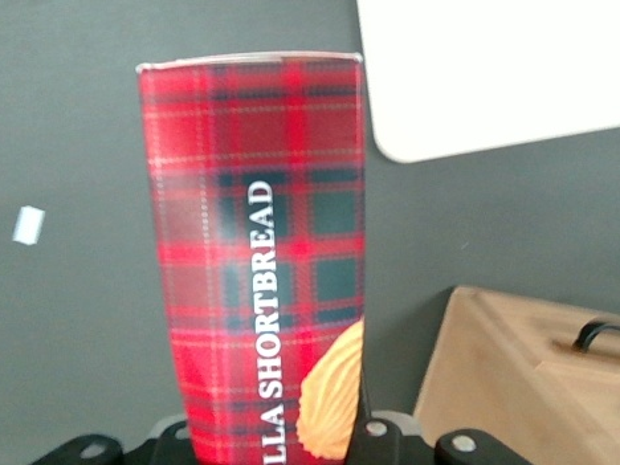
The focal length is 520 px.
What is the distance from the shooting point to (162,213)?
0.315ft

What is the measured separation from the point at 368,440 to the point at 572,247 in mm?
536

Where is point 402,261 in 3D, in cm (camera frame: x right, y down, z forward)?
(10.0, 3.1, 55.6)

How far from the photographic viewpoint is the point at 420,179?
0.530m

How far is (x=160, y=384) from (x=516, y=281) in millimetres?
413

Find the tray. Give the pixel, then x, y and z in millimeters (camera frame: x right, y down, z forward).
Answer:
[537,12], at (219, -212, 481)

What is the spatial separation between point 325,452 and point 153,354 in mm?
498

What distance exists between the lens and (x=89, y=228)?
20.47 inches

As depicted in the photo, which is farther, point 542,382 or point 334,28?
point 334,28

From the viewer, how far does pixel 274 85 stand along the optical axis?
91 millimetres

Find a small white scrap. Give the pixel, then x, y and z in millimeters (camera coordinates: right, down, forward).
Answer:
(28, 224), at (-278, -8, 514)

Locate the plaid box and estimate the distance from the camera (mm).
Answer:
(257, 292), 98 mm

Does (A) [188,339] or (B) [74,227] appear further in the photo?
(B) [74,227]

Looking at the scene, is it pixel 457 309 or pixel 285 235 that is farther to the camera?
pixel 457 309

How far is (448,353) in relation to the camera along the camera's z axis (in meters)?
0.548

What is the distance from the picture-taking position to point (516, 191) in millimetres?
542

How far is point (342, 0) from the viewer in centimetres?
47.2

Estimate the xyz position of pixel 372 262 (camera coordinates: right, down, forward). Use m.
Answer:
(0.068, 0.033, 0.555)

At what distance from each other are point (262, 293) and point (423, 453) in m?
0.053

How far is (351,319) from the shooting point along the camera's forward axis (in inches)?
4.18
